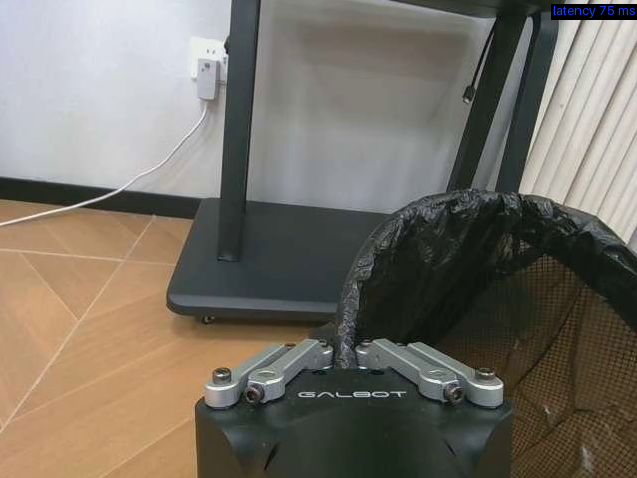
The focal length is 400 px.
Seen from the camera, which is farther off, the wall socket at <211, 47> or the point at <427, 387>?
wall socket at <211, 47>
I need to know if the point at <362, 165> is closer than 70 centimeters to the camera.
no
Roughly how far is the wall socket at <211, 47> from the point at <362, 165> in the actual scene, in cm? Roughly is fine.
45
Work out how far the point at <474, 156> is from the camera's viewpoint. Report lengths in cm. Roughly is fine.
92
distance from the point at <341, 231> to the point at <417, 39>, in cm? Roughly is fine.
47
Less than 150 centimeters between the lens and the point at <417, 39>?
yes
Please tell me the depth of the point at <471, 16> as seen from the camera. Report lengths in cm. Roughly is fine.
85
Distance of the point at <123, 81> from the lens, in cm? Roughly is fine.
90
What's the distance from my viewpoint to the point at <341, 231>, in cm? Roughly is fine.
92
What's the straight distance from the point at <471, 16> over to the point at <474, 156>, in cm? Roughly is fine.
30
